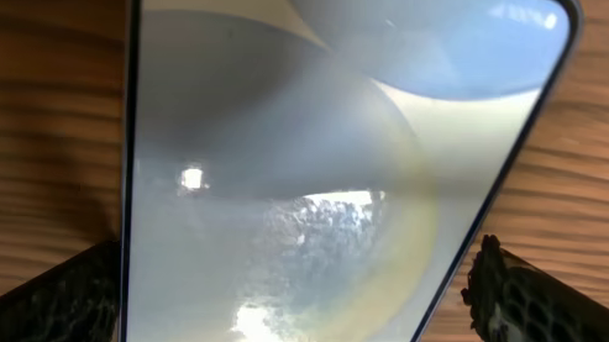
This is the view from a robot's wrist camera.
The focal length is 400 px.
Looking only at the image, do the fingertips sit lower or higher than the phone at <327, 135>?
The fingertips are lower in the image.
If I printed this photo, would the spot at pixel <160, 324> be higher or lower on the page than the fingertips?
In the photo, the spot at pixel <160, 324> appears lower than the fingertips.
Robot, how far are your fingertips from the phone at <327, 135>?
1.4 inches, roughly.
